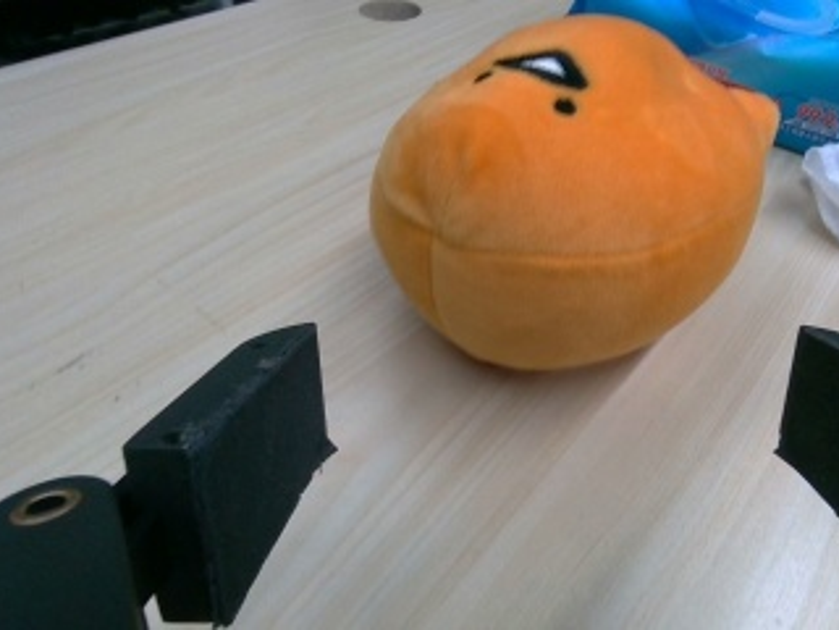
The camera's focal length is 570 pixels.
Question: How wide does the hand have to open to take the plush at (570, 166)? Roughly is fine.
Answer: 10 cm

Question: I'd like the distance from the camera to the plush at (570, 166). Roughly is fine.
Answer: 14 cm

